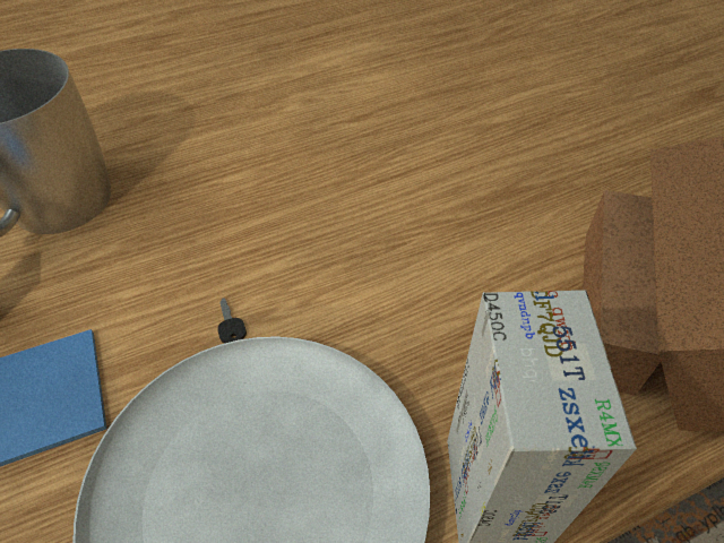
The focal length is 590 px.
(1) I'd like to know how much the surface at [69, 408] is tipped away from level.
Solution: 0°
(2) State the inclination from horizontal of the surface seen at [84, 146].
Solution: 87°
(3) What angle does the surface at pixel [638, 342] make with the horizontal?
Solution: 0°
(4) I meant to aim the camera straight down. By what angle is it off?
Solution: 39°
